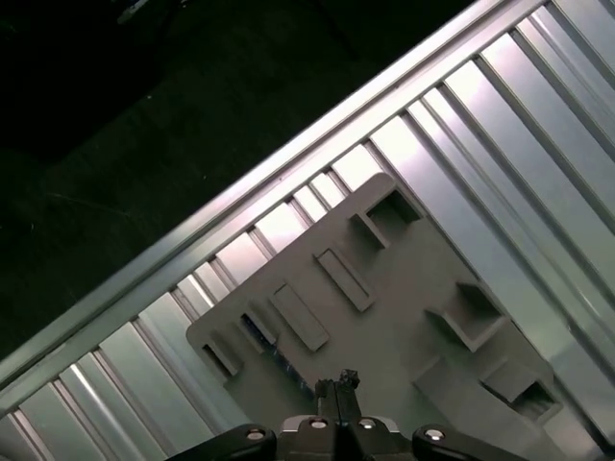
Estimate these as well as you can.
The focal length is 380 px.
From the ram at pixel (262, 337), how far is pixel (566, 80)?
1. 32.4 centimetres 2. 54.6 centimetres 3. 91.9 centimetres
1.
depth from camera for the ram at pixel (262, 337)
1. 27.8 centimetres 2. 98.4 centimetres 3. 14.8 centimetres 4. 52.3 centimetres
1.
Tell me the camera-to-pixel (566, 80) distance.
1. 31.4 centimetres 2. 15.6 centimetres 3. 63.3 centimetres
1.
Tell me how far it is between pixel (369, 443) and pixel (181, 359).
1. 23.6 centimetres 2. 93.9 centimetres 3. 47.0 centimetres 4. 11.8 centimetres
1.
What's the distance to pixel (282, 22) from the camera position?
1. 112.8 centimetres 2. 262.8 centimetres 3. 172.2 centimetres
1.
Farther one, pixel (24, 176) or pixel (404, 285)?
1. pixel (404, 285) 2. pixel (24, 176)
2.
